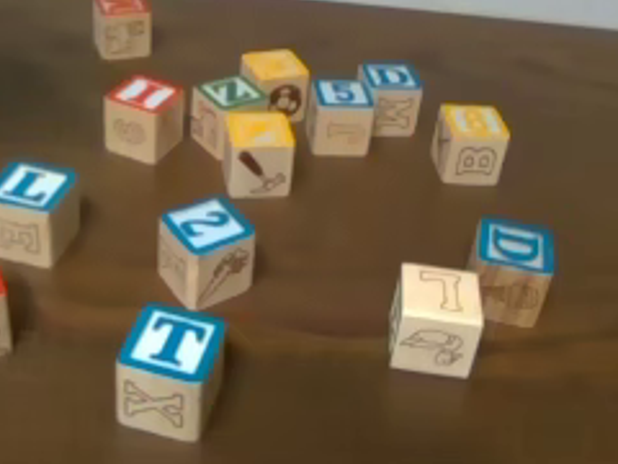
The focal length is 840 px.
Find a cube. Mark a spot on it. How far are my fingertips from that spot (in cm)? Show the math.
Where the fingertips would meet: at (286, 434), depth ≈ 9.5 cm
Cube: at (168, 372), depth ≈ 27.2 cm
Forward = object depth - fingertip depth = 27.2 - 9.5 = 17.7 cm
Right of the fingertips ≈ -3.9 cm
Down from the fingertips ≈ 4.5 cm
Distance = √(forward² + right² + down²) = √(17.7² + (-3.9)² + 4.5²) = 18.7 cm
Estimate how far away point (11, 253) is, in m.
0.351
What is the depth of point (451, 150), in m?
0.427
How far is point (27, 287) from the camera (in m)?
0.341
